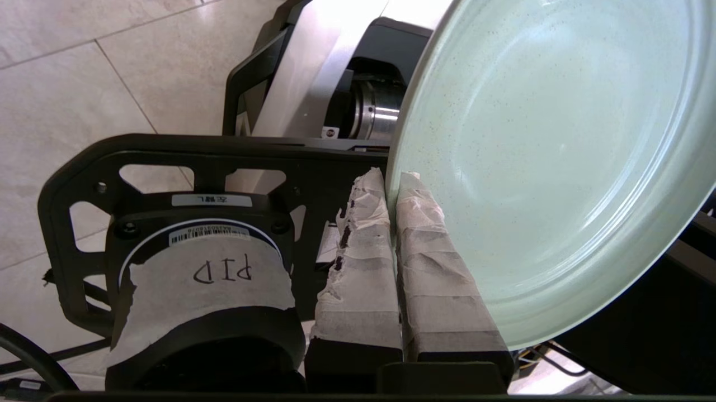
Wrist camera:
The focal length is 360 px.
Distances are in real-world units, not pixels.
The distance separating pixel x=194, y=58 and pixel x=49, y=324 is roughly 70.8 cm.
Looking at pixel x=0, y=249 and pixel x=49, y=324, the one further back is pixel x=49, y=324.
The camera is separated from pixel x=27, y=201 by 68.3 cm.
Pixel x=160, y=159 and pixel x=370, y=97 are 46.8 cm apart.
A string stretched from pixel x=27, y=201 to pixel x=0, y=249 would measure 13.0 cm.
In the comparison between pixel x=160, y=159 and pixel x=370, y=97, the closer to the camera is pixel x=160, y=159.
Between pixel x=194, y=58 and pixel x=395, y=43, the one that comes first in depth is pixel x=395, y=43.
